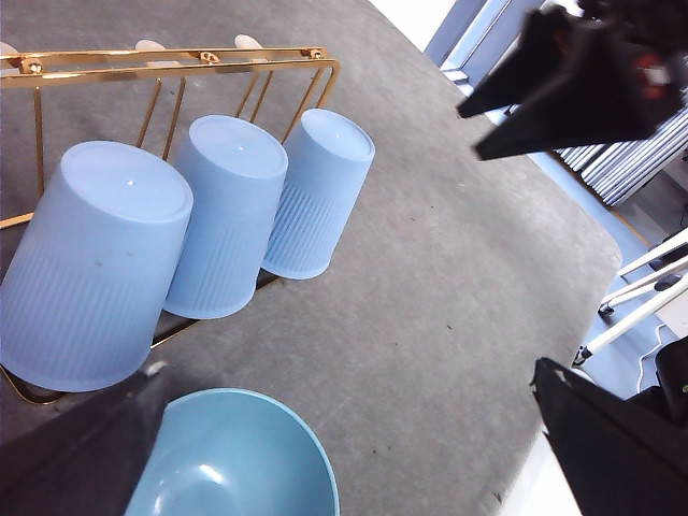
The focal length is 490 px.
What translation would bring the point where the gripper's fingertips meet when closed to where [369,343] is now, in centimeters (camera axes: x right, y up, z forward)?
(1.4, -4.6, 31.0)

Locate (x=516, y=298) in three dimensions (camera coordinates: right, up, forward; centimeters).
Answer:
(20.1, -4.9, 59.8)

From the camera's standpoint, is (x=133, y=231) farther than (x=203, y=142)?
No

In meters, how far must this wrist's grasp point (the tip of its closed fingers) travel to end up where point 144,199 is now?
0.143

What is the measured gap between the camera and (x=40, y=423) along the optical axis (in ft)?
0.907

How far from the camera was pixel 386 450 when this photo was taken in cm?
37.6

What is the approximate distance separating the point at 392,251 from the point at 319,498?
299 millimetres

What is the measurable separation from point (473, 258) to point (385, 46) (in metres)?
0.484

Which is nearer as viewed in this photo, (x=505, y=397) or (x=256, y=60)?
(x=256, y=60)

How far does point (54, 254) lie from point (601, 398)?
0.213m

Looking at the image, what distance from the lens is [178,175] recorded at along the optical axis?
24.0 cm

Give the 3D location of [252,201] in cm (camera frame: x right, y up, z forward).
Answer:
(-5.5, 3.1, 27.0)

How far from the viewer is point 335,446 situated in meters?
0.357

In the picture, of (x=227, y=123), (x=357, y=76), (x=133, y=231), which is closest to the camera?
(x=133, y=231)

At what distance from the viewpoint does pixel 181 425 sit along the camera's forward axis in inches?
10.78

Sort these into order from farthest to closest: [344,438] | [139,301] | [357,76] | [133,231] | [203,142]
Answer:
1. [357,76]
2. [344,438]
3. [203,142]
4. [139,301]
5. [133,231]

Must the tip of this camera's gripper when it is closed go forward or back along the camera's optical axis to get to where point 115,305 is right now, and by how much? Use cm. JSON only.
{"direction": "forward", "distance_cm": 10.6}

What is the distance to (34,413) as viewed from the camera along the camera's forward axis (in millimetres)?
278

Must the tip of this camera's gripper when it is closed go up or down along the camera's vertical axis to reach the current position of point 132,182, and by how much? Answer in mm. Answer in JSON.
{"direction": "up", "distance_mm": 64}

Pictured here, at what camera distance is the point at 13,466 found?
7.8cm

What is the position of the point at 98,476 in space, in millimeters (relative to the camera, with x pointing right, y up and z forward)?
(-49, -42, 95)

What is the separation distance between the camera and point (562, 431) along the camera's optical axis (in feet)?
0.347

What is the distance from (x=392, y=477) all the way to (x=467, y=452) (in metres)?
0.082

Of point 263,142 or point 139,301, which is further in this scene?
point 263,142

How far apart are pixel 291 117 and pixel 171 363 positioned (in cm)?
35.8

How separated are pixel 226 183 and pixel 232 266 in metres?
0.059

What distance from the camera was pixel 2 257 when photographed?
1.054 feet
